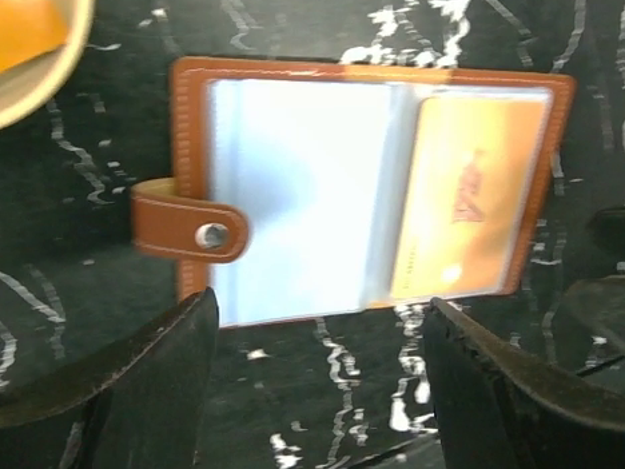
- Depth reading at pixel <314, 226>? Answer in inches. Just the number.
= 8.0
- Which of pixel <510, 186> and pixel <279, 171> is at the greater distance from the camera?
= pixel <510, 186>
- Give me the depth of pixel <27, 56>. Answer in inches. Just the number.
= 5.5
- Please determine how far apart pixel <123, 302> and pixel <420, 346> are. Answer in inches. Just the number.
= 5.6
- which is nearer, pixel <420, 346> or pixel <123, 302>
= pixel <123, 302>
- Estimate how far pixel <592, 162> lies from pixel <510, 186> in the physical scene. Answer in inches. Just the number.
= 2.2
